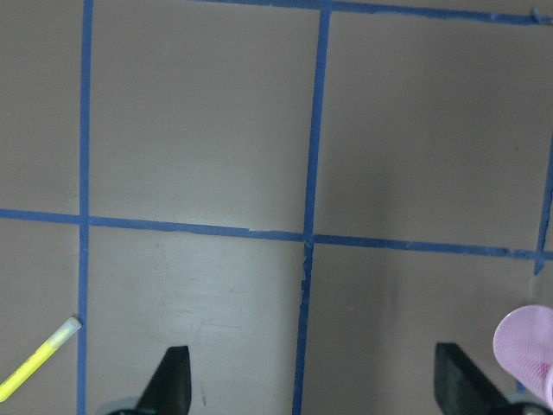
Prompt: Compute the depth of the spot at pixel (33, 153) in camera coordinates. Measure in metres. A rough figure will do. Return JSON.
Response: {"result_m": 0.43}

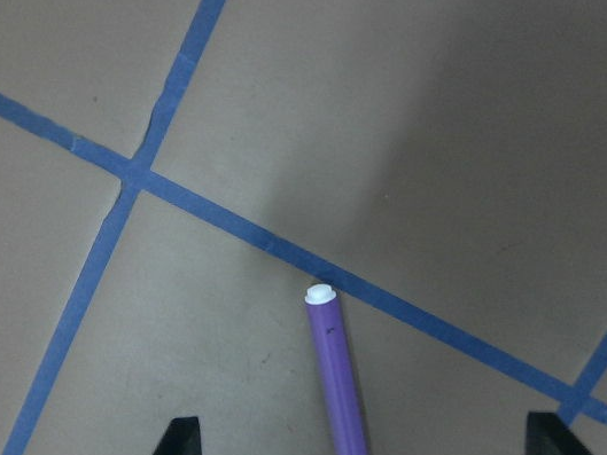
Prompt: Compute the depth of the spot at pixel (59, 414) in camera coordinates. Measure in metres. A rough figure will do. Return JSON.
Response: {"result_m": 0.28}

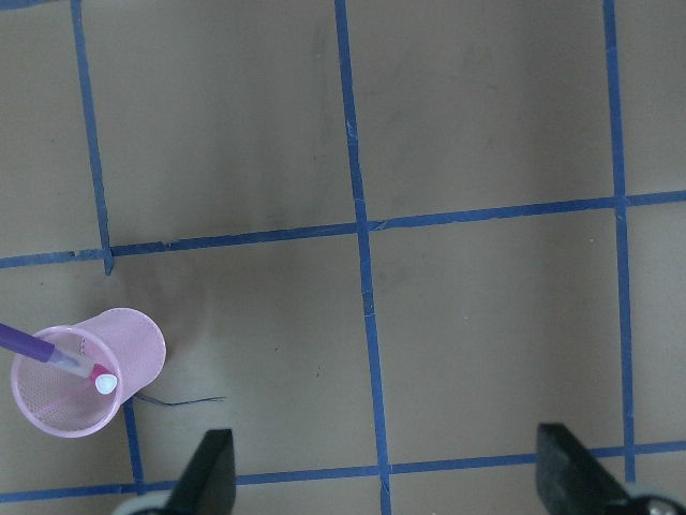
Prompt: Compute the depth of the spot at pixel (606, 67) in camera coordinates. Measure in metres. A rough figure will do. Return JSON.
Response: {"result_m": 0.45}

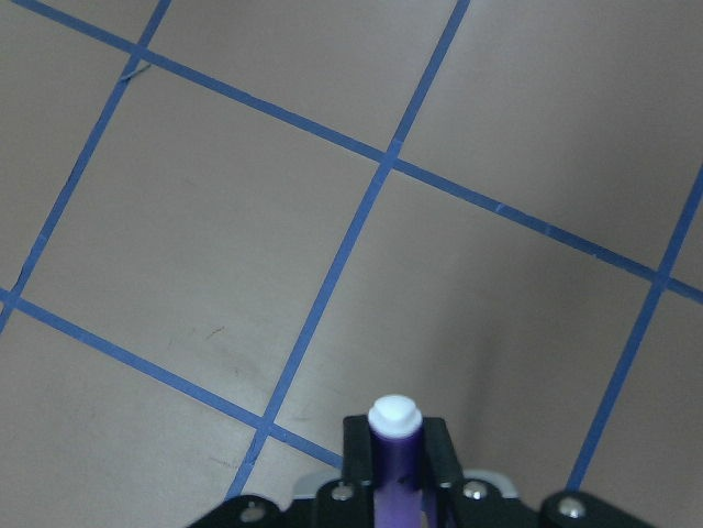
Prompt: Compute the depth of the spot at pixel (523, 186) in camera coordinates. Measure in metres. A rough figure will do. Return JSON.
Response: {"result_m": 0.42}

